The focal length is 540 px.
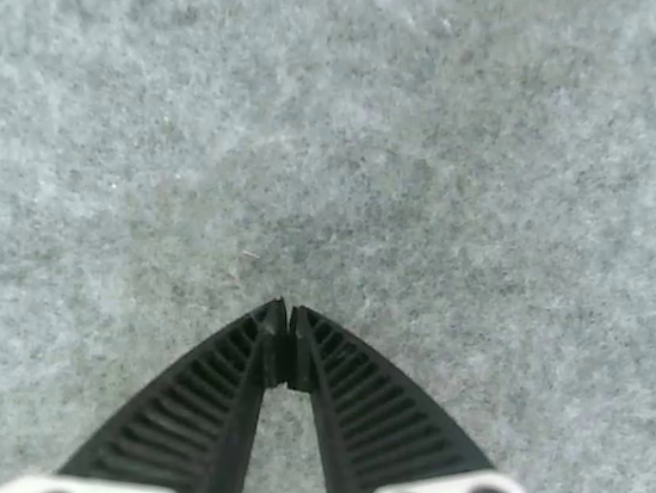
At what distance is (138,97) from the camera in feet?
0.408

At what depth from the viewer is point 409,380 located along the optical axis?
10.3 centimetres

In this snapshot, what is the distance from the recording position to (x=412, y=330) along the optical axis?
0.469ft

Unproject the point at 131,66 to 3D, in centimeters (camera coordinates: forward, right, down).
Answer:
(12.3, -4.5, -4.2)

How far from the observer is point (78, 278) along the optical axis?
0.414 ft

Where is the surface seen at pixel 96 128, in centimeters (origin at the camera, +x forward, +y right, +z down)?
(12.4, -5.4, -2.7)

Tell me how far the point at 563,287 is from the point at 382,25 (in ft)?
0.276

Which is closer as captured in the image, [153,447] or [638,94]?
[153,447]

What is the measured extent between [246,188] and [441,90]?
0.055m

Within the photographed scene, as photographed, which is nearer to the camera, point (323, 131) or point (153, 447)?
point (153, 447)

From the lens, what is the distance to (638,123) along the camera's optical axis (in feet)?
0.484

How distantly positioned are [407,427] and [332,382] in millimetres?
17

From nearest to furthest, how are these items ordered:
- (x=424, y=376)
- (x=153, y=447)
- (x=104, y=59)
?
(x=153, y=447) → (x=104, y=59) → (x=424, y=376)

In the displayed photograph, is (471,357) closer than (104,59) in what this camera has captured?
No

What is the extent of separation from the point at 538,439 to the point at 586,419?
0.015 meters

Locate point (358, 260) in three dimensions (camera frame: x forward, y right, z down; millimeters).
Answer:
(138, 8, 4)

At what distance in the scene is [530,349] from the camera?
150 millimetres

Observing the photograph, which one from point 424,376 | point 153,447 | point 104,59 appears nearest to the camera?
point 153,447

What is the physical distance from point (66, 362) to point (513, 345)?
0.372 ft

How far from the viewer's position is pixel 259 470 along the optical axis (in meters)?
0.139

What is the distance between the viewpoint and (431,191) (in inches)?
5.50

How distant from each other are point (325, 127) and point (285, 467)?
87 mm

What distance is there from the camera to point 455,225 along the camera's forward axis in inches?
5.58
